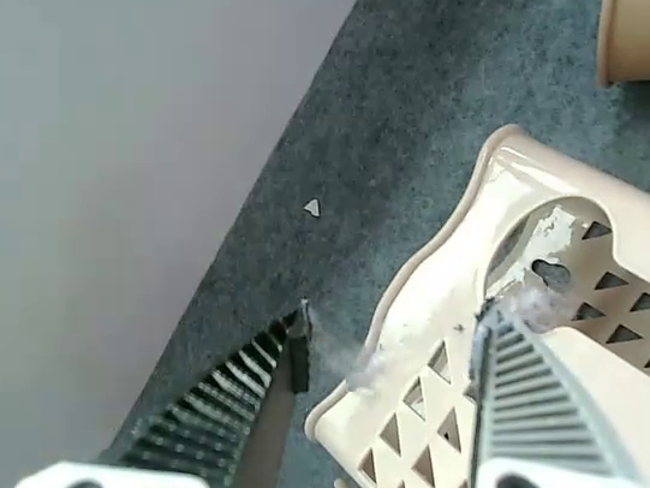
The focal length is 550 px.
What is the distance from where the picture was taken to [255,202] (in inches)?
14.08

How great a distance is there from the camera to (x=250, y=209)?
360 mm

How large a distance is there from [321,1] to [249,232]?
152 mm

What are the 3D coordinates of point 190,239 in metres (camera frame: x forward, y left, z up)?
(0.396, 0.098, 0.003)

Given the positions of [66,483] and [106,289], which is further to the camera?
[106,289]

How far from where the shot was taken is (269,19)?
32.7 cm

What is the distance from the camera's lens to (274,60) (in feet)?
1.132

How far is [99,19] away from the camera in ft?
0.883

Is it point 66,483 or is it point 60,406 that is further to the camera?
point 60,406

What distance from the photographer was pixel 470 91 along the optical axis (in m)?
0.288

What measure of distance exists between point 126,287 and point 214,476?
1.113 feet

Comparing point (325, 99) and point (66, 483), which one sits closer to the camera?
point (66, 483)

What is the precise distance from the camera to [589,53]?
25.6cm

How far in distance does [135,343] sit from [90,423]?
0.100 meters

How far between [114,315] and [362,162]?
8.81 inches

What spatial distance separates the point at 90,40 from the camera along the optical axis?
27.2 centimetres

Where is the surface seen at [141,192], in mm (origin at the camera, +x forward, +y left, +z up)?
(350, 118, 33)
